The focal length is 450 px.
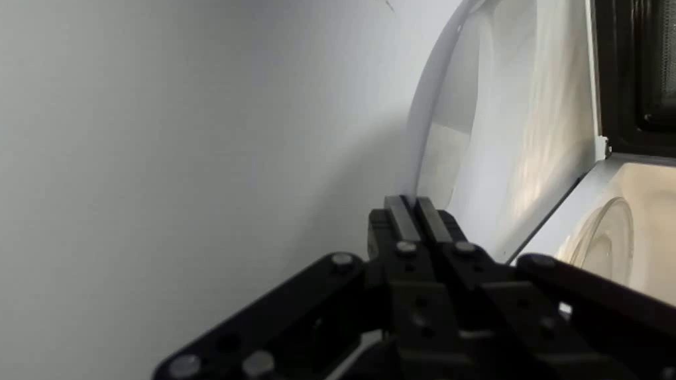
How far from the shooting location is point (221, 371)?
8.4 centimetres

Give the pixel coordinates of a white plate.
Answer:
(502, 60)

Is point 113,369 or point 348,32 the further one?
point 348,32

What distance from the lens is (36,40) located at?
13.9 cm

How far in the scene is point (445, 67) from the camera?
0.583 ft

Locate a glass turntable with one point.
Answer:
[615, 241]

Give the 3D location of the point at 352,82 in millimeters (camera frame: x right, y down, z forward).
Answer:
(8, -59, 248)

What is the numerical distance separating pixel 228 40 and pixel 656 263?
0.65 metres

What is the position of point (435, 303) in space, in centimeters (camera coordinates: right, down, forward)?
(2.0, 2.4, 9.7)

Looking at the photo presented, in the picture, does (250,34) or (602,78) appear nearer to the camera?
(250,34)

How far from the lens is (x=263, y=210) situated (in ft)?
0.72

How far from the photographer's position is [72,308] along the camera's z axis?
6.41 inches

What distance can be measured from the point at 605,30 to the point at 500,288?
49.3cm

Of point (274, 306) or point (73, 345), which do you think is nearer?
point (274, 306)

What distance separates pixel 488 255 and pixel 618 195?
1.694 feet

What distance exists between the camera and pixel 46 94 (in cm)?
14.4

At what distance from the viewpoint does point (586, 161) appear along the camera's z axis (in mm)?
597

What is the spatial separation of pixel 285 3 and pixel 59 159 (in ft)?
0.39

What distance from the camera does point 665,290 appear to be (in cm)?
62.2
